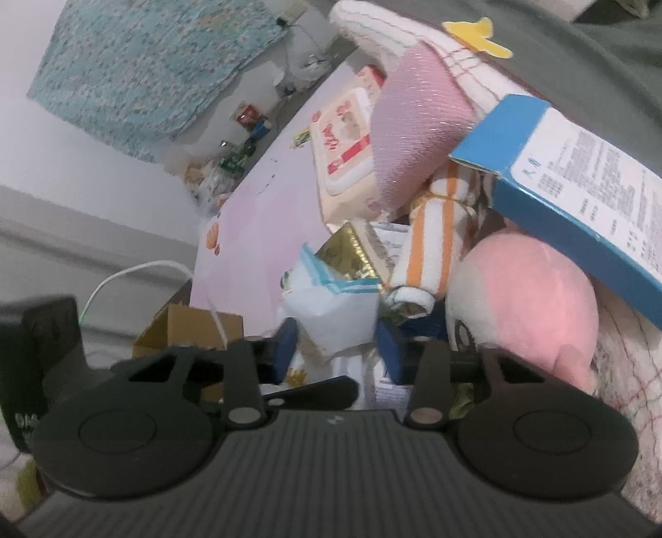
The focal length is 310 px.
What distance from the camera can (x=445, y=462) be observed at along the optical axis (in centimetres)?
4.3

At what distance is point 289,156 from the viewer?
1.280 ft

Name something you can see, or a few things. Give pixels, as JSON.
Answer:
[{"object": "blue box", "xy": [579, 199]}, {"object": "pink plush toy", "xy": [534, 306]}]

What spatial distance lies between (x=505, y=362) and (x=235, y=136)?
73.68 inches

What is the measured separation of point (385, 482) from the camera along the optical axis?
4.0cm

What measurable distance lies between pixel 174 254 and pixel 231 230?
131.3 centimetres

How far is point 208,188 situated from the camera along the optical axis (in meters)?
1.601

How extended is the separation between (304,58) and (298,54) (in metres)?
0.055

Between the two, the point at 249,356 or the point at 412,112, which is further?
the point at 412,112

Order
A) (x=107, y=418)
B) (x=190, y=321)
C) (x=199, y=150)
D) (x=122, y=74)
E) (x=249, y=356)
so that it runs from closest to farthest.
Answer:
(x=107, y=418), (x=249, y=356), (x=190, y=321), (x=122, y=74), (x=199, y=150)

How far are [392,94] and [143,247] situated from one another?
5.610 ft

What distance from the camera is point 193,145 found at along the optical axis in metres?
1.633

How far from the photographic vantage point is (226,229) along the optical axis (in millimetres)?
489

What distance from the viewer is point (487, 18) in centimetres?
12.7

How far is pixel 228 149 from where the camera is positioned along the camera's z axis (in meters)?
1.614

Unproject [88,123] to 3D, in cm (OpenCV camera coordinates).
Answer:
(-154.1, -83.2, 130.0)

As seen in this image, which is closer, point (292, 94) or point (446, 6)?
point (446, 6)

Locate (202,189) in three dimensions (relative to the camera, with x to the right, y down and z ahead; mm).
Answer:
(-766, -387, 1617)
